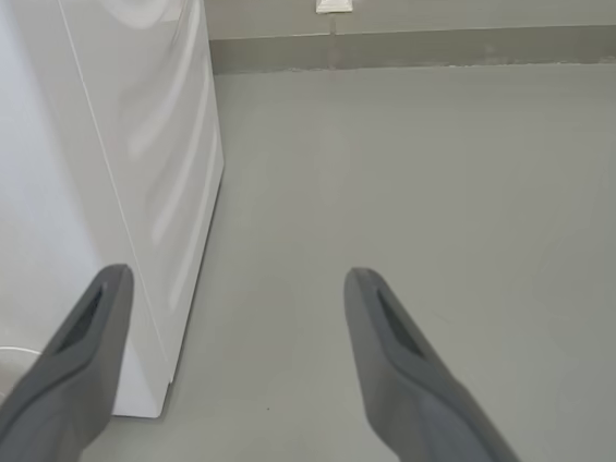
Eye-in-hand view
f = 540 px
* **pixel (606, 343) depth estimate:** 21 inches
* **pixel (255, 71) or pixel (520, 152) in front:** Pixel (520, 152)
* **sensor-to-pixel (418, 16) distance:** 36 inches
* **closer to camera (pixel (236, 10) vs pixel (339, 356)):** Pixel (339, 356)
* **measured depth of pixel (424, 88):** 35 inches
* **pixel (424, 88) distance from pixel (236, 10):** 15 inches
* **distance between pixel (255, 71) and pixel (339, 356):** 23 inches
